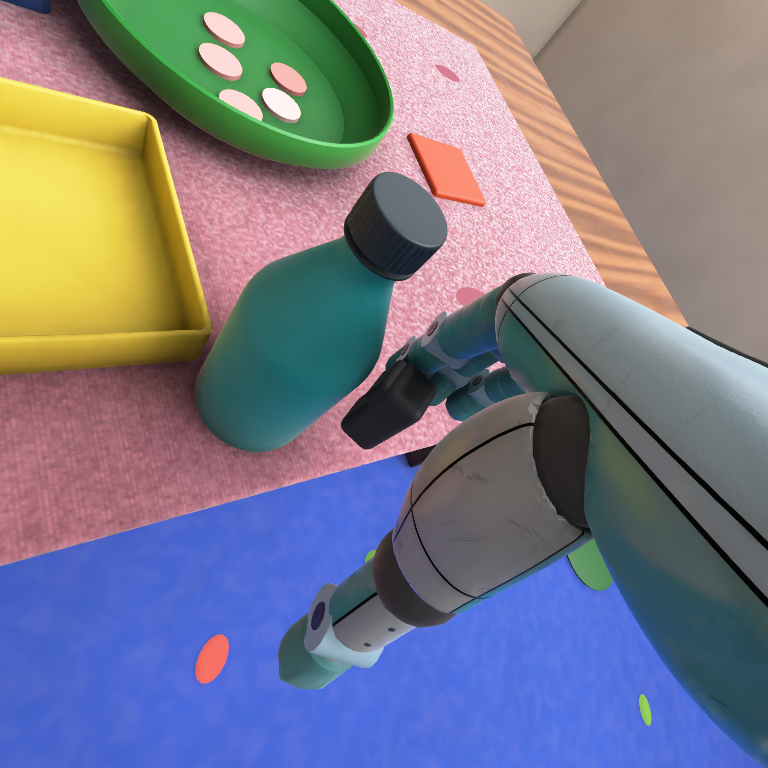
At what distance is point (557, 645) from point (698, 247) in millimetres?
1847

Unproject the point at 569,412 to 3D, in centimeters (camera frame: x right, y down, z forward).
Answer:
(3.6, 0.5, 8.5)

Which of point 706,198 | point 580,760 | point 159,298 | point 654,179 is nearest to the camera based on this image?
point 159,298

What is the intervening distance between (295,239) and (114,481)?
0.216m

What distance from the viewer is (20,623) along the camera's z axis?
73.8 cm

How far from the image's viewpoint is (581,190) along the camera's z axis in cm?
77.7

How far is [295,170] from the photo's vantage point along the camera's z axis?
0.381 metres

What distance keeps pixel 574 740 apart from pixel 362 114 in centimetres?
158.4

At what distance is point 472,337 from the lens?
164mm

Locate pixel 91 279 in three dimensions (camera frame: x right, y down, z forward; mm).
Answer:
(-163, -58, 248)

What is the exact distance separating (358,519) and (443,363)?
102.3 cm

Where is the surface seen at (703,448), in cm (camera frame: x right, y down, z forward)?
(4.4, 0.9, 6.1)

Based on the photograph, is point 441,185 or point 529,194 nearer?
point 441,185

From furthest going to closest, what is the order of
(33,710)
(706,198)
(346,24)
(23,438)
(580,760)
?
1. (706,198)
2. (580,760)
3. (33,710)
4. (346,24)
5. (23,438)

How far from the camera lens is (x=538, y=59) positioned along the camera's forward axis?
2.552m

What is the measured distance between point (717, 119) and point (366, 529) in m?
2.303

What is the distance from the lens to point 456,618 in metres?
1.190

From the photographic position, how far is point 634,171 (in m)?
2.232

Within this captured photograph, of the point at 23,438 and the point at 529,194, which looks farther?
the point at 529,194

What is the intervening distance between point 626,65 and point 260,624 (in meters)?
2.849

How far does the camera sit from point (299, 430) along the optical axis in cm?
24.1

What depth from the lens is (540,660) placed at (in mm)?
1283
